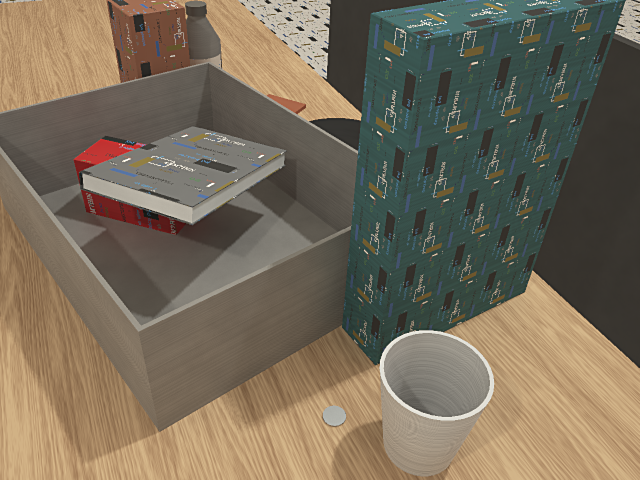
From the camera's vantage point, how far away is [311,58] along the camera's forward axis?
3071 mm

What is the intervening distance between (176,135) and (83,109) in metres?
0.132

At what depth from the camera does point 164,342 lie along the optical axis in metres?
0.440

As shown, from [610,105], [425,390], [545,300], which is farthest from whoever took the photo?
[610,105]

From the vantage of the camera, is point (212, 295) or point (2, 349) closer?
point (212, 295)

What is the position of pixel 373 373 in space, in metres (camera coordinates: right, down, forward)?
(0.049, 0.123, 0.549)

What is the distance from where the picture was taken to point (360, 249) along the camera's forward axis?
0.513 metres

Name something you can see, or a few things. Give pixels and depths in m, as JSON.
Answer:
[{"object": "box", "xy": [463, 155], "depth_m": 0.452}, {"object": "book", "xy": [184, 173], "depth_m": 0.595}]

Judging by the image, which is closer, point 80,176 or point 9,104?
point 80,176

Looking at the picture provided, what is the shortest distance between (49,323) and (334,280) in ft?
0.931

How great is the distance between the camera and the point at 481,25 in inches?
15.40

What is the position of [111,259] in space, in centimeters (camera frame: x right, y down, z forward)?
(-23.0, 2.2, 65.6)

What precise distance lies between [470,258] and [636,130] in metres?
0.497

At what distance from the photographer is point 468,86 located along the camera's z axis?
0.412 meters

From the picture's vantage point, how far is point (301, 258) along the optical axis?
497 millimetres

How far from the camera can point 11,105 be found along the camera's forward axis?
94.5 centimetres

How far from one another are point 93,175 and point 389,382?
33.6 centimetres

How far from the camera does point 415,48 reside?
0.376 metres
